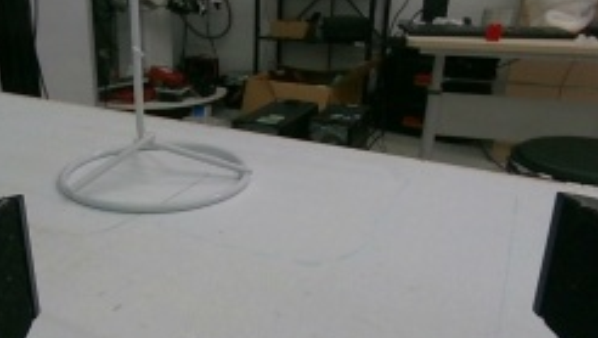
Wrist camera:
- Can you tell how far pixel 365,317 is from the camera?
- about 23.0 centimeters
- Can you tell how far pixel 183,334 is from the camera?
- about 20.8 centimeters
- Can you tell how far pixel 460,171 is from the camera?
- about 42.1 centimeters
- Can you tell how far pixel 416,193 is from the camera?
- about 37.2 centimeters
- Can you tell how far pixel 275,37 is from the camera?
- about 303.6 centimeters
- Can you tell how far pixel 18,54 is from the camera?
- about 103.3 centimeters
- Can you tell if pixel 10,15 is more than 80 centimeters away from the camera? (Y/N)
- Y
